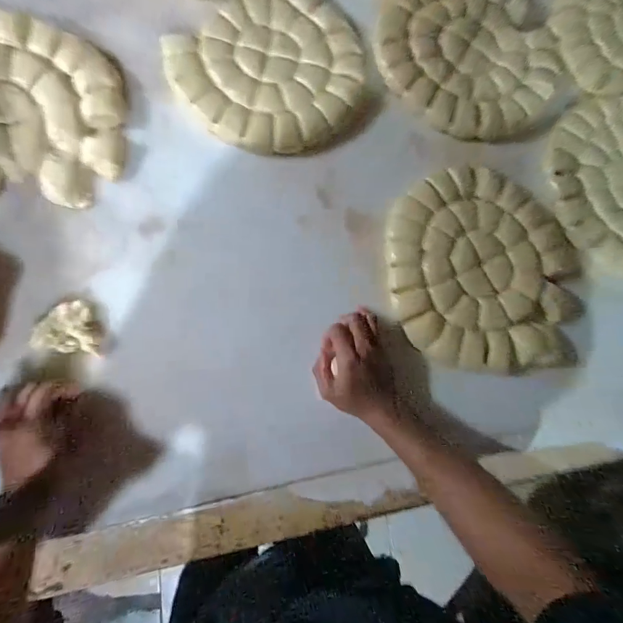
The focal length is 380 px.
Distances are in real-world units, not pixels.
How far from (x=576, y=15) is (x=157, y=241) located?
2.501 feet

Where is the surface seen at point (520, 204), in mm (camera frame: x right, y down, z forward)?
(307, -158, 553)

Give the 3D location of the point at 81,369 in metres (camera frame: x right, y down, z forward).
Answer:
(-0.285, 0.072, 0.467)

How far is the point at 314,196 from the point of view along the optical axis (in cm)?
54.8

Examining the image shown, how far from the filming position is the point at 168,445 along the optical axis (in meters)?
0.49

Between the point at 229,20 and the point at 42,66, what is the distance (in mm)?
262

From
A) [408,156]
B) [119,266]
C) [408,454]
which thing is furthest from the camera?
[408,156]

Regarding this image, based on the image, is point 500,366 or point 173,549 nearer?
point 173,549

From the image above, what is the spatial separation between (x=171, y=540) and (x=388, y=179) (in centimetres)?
55.6

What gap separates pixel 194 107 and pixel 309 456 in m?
0.51

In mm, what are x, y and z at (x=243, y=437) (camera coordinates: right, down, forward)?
(-100, 183, 549)

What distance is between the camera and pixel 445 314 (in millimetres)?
528

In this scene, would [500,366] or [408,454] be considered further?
[500,366]

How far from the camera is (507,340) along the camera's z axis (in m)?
0.53

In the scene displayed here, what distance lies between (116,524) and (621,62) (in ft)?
3.22

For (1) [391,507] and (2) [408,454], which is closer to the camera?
(2) [408,454]

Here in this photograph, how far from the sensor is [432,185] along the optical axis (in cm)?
53.7

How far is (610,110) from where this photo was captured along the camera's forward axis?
0.59 m

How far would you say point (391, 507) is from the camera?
1.652 ft

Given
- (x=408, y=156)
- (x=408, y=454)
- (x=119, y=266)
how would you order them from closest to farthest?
(x=408, y=454) < (x=119, y=266) < (x=408, y=156)

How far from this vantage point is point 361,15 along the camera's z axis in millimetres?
569

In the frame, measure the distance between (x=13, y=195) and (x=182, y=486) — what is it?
0.43 metres

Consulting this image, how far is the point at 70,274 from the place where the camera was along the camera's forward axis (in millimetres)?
483
